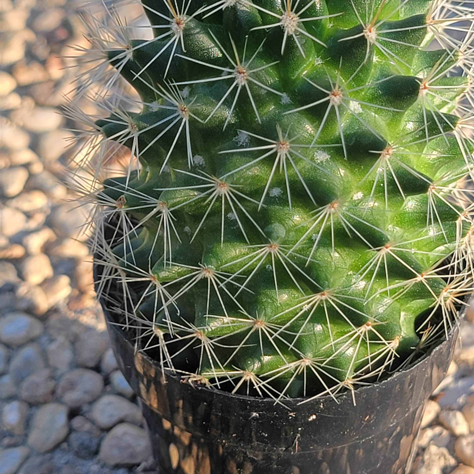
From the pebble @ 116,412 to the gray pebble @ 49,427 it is 1.5 cm.
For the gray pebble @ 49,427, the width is 0.8 cm.
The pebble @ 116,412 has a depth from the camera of 24.5 cm.
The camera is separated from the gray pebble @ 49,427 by 24.1 cm.
